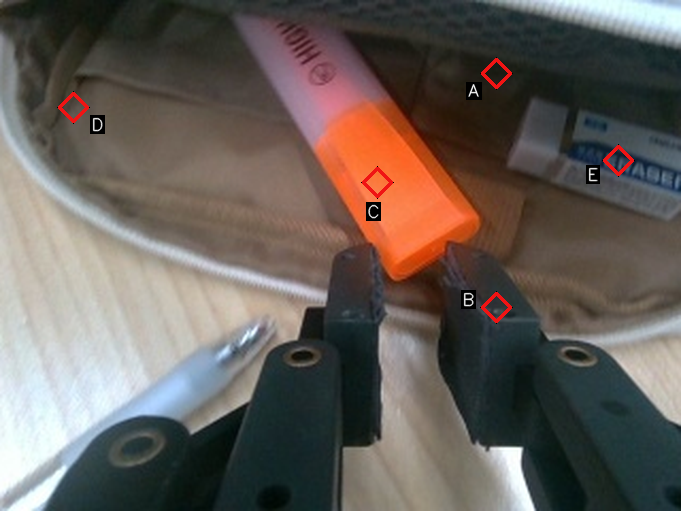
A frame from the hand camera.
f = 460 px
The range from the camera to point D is 15.0 cm.
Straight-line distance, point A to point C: 6.9 cm.
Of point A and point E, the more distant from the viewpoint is point A.
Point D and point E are 15.9 cm apart.
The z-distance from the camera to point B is 6.9 cm.
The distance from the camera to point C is 9.2 cm.
